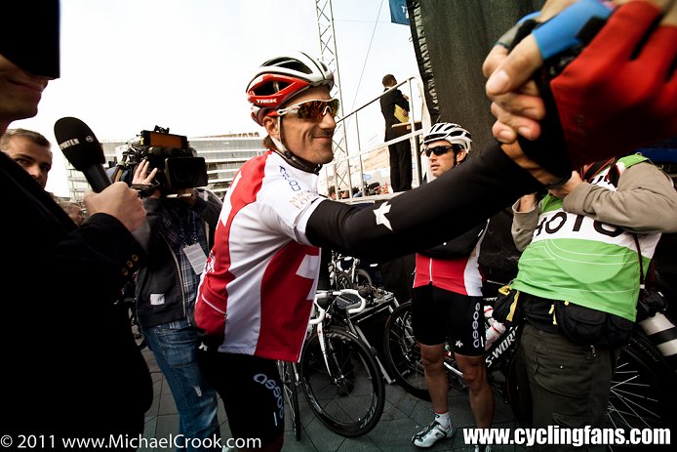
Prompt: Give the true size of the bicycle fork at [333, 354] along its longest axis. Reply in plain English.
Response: Probably 37.7 cm.

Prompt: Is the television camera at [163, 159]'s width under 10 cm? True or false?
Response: false

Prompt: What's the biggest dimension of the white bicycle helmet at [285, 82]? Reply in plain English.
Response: 25.3 cm end to end.

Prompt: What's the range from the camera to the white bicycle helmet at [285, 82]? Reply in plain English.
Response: The depth is 106.4 cm.

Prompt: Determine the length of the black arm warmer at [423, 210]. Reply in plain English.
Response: I'd put the black arm warmer at [423, 210] at 38.6 cm.

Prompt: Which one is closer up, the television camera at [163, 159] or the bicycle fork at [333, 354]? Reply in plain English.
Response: It looks like the television camera is nearer.

